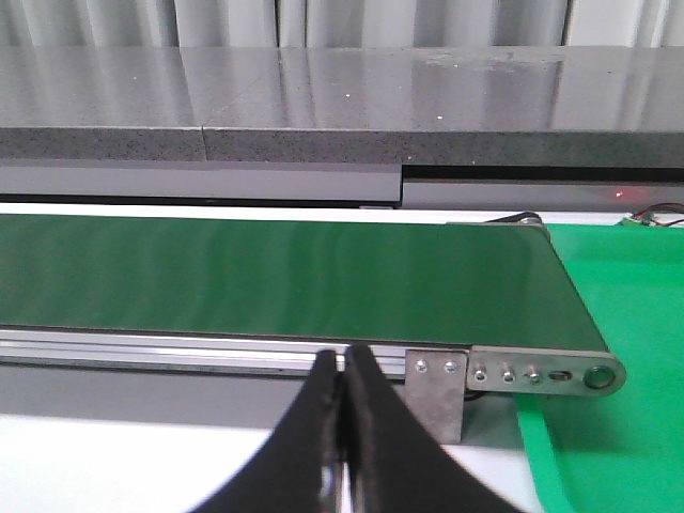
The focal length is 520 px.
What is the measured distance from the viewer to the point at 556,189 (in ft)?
1.97

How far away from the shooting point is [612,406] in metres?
0.34

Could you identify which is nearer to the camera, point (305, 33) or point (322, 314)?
point (322, 314)

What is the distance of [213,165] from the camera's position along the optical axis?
612mm

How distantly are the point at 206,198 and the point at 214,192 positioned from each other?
1.3cm

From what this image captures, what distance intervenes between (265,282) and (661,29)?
105.7cm

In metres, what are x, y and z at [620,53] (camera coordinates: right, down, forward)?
(0.519, -0.350, 0.977)

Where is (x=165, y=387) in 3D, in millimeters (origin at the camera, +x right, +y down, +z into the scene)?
(-121, 100, 371)

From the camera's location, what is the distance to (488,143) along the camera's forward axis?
0.57 meters

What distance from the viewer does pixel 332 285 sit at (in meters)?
0.35

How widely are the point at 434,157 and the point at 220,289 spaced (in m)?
0.32

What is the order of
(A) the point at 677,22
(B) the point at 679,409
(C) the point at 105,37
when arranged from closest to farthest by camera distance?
(B) the point at 679,409 < (A) the point at 677,22 < (C) the point at 105,37

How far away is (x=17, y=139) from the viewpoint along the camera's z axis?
60.9 centimetres

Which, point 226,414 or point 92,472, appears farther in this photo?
point 226,414

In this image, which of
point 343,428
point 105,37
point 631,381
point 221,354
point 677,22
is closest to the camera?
point 343,428

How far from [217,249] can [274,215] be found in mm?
221

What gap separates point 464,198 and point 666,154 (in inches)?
8.21

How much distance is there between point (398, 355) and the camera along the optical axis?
0.30 m

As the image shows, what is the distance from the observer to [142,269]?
37.2cm

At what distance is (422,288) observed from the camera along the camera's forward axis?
34.6 cm

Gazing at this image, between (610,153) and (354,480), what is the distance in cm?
56.4

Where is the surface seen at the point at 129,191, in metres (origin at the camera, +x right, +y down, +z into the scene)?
(-0.253, -0.063, 0.641)

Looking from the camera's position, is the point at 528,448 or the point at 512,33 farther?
the point at 512,33
